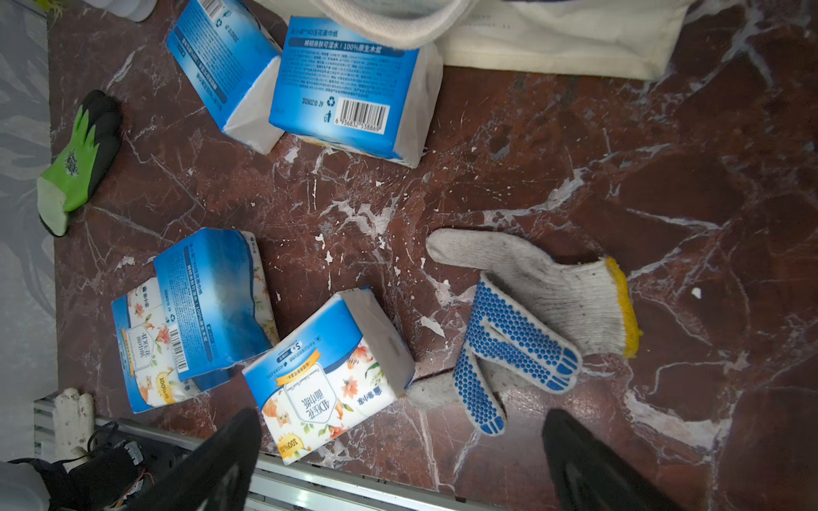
[request] Which of the gripper's sides, right or left, faces the white-and-blue dotted glove from the wrist camera's view?
[reply] right
[request] Which should a helper touch first if told to work through the objects from right to left in this photo, the barcode pack located at [349, 89] or the white-and-blue dotted glove?
[reply] the white-and-blue dotted glove
